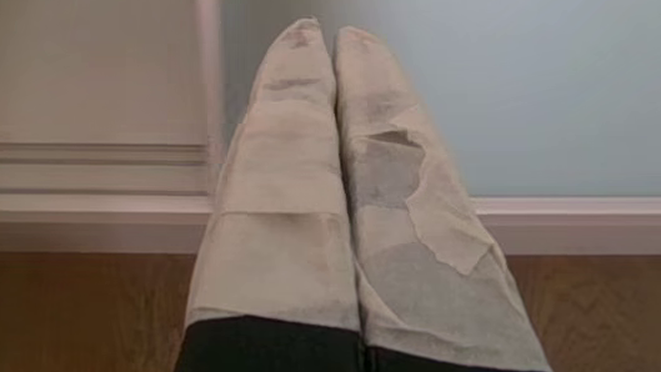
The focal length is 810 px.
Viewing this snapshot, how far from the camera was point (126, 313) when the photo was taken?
2.820 feet

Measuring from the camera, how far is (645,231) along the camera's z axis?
0.95 metres

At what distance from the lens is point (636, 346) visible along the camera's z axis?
930 mm

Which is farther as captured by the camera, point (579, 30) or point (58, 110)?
point (58, 110)

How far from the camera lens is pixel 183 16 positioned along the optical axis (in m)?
0.98

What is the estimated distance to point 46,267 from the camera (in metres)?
0.88

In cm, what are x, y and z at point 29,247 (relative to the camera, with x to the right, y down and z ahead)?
(-33.8, 6.9, 88.4)

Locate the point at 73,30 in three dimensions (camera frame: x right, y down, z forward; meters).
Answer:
(-0.333, -0.199, 0.995)

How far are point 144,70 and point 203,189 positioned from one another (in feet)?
0.67

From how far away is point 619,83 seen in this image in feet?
2.50

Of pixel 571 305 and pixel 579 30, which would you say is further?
pixel 571 305

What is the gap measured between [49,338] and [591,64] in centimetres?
59.9

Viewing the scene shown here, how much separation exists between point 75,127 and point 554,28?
53.1cm

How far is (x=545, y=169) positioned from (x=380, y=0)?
306mm

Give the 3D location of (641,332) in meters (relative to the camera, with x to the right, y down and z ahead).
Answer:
(0.338, 0.158, 0.942)

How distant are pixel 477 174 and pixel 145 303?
37.8 cm

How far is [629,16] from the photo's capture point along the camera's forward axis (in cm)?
69.3

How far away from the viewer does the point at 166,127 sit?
915 mm

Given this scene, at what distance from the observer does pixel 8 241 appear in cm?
87.3

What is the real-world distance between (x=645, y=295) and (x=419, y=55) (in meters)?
0.45
